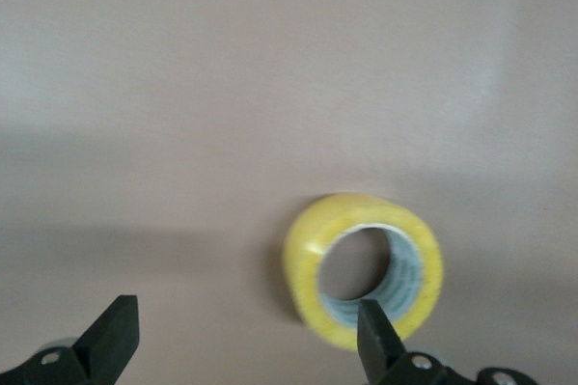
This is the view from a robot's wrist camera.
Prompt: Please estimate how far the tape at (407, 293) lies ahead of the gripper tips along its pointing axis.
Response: Still 115mm.

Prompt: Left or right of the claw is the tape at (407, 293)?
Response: My answer: right.

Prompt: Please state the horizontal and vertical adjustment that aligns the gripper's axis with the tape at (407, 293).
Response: It's 113mm right and 36mm down.

